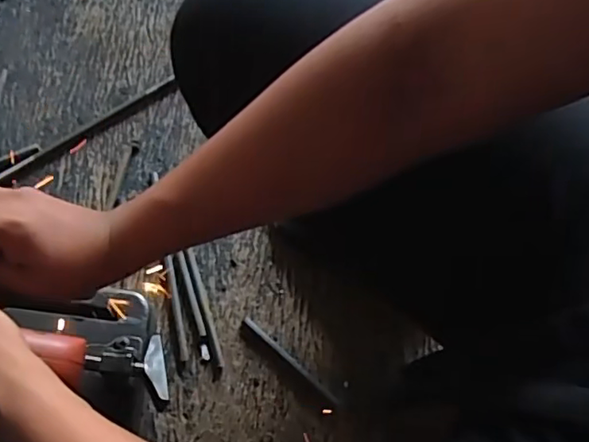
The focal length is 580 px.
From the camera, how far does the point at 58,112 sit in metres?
0.784

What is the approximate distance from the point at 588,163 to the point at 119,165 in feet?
1.756

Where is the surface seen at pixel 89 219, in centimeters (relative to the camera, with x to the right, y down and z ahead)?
(-14.4, -0.2, 39.7)

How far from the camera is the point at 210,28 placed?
0.391m

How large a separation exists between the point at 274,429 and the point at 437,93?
50.9 cm

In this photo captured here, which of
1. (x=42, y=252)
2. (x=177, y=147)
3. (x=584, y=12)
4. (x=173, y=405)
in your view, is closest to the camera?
(x=584, y=12)

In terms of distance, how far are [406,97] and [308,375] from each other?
19.07 inches

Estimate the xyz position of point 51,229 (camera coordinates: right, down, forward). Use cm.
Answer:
(-15.9, 0.5, 36.6)

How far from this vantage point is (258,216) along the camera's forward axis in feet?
1.237

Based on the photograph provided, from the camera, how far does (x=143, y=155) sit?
30.68 inches

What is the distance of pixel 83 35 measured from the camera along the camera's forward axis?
2.715 ft

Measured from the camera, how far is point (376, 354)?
2.423 feet

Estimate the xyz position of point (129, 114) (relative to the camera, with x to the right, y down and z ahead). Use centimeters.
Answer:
(-22.5, -14.4, 79.5)

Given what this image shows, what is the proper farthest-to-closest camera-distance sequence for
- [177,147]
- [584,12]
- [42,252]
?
[177,147] → [42,252] → [584,12]

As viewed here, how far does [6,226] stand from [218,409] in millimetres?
417

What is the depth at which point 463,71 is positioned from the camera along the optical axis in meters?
0.294

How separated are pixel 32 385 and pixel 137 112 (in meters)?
0.594

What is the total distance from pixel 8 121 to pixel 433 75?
658mm

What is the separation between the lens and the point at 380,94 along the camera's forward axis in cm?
30.8

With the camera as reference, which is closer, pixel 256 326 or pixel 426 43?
pixel 426 43

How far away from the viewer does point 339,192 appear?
357 millimetres

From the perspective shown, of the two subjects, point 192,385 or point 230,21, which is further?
point 192,385
